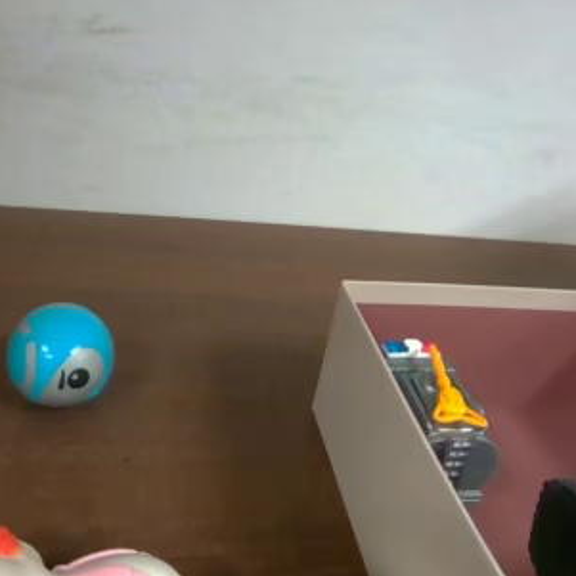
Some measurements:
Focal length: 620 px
I'd like to know the width of the blue ball. Answer in centimeters. A rough figure will do. 6
